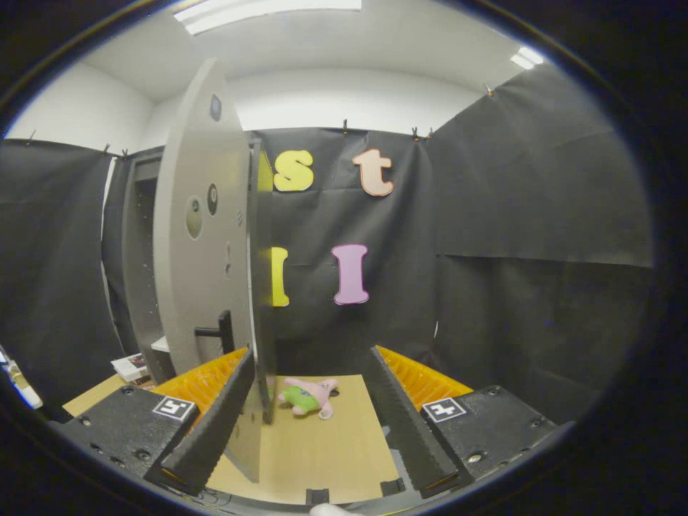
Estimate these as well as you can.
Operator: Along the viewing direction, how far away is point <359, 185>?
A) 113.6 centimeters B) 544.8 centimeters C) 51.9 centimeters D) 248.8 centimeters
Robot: A
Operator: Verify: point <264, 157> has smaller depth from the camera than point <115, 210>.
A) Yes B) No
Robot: A
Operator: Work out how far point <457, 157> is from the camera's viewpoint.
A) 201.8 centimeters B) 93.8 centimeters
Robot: B
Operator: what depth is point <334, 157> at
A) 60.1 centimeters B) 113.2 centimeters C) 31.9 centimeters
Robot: B
